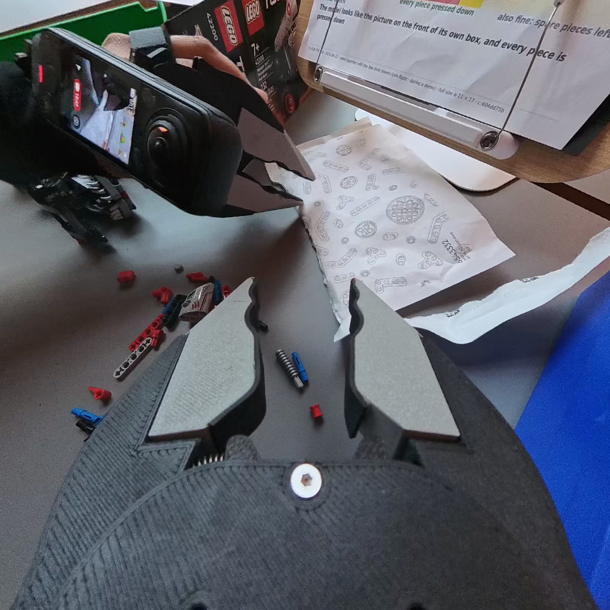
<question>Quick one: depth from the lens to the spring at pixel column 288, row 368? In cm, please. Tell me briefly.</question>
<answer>About 19.2 cm.</answer>
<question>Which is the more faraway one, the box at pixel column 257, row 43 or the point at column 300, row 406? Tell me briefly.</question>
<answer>My answer is the box at pixel column 257, row 43.</answer>
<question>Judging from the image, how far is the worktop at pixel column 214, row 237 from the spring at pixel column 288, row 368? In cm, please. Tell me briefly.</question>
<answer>About 17.0 cm, straight-line.</answer>
